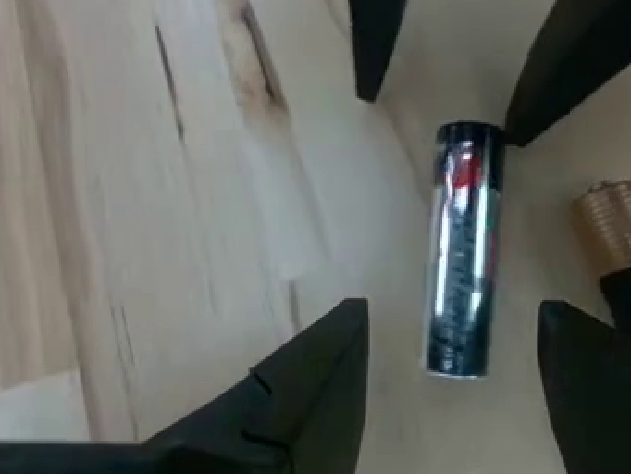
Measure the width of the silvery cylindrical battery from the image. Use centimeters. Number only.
1.3
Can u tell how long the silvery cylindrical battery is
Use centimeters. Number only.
4.9
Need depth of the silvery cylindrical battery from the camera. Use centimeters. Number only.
11.8
